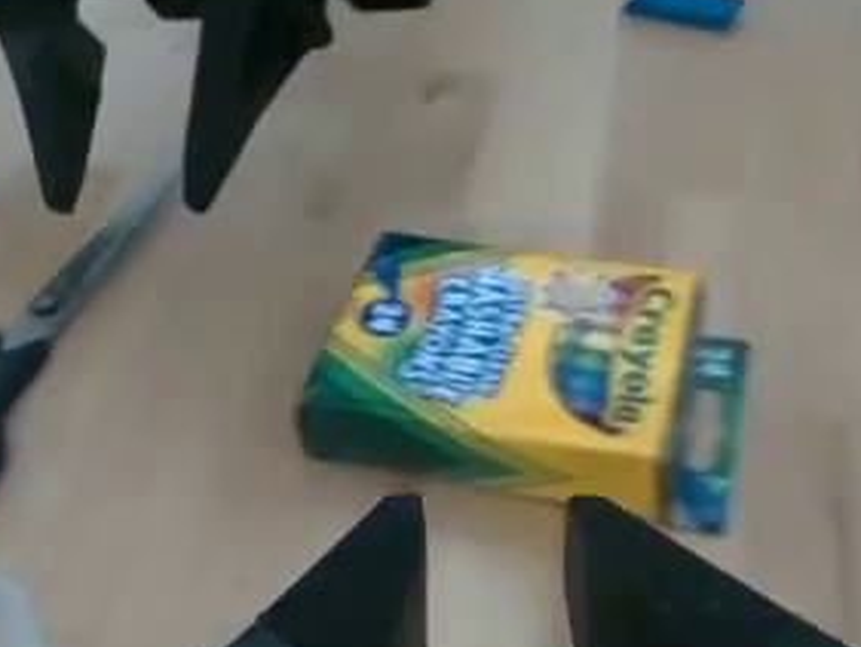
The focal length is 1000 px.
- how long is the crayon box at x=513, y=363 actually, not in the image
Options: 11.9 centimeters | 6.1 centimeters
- 11.9 centimeters
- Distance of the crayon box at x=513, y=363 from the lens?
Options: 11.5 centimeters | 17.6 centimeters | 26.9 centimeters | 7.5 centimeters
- 26.9 centimeters
